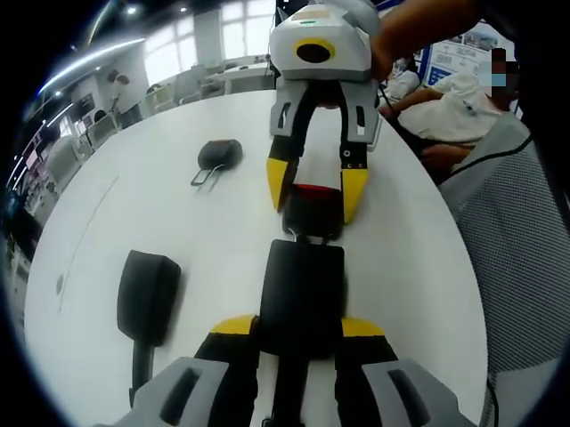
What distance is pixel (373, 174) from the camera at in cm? about 21.8 cm
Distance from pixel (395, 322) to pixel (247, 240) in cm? about 14.2 cm
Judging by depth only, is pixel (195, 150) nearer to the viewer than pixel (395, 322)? no
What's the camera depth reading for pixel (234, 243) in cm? about 16.2 cm
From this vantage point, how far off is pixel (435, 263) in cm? about 14.4 cm
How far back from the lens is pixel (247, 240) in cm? about 16.3 cm
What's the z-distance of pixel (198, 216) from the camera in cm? about 18.0 cm
